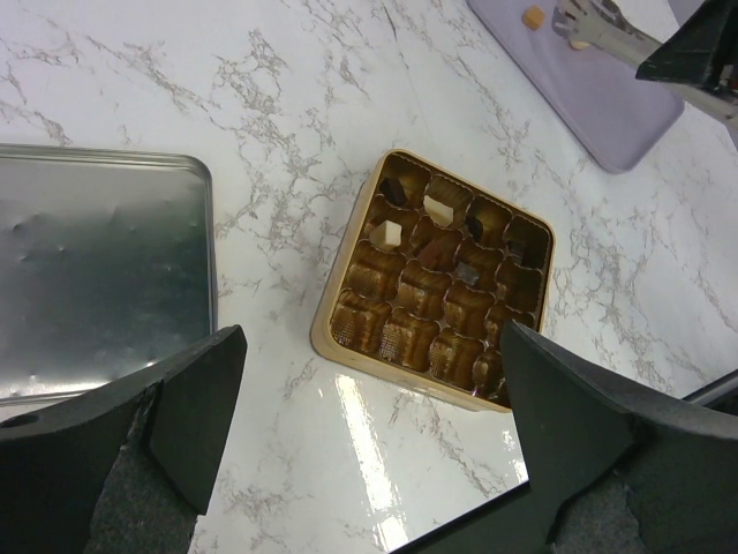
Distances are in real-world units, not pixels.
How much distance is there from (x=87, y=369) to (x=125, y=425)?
0.285 m

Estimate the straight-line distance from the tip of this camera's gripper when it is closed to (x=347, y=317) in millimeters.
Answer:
236

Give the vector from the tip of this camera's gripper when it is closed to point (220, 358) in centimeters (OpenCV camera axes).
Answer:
(-4.2, 0.4, -2.3)

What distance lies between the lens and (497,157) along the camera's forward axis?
19.55 inches

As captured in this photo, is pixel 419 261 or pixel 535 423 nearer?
pixel 535 423

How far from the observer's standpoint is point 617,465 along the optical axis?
77 mm

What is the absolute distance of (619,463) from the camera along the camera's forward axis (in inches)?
3.01

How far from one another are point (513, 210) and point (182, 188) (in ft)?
0.948

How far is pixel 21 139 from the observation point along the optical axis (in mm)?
338

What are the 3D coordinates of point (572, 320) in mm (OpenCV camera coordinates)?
(209, 44, 477)

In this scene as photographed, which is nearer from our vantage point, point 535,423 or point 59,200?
point 535,423

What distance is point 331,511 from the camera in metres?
0.348

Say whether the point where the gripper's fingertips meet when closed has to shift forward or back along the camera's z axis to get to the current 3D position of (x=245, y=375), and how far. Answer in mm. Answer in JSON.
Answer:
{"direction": "forward", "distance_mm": 202}

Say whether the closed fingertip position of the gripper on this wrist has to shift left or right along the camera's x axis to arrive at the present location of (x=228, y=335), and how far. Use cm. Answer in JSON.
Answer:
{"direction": "left", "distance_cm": 4.2}

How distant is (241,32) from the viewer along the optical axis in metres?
0.427

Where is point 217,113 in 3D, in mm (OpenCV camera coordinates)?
(-140, -146, 398)

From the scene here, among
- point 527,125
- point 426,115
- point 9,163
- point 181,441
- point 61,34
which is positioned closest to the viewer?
point 181,441

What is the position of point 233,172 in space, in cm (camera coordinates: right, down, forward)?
(-12.2, -9.2, 38.9)

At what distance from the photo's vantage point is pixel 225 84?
0.407m

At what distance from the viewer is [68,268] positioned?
1.068 feet

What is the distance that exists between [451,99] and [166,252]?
33.5 centimetres

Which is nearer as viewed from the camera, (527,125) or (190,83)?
(190,83)

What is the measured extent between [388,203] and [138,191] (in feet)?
0.660

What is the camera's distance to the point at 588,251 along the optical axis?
50.9 centimetres

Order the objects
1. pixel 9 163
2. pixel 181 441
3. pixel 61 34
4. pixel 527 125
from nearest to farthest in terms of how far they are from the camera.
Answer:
1. pixel 181 441
2. pixel 9 163
3. pixel 61 34
4. pixel 527 125

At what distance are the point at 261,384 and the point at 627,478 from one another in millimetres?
313

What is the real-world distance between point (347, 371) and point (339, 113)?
247 millimetres
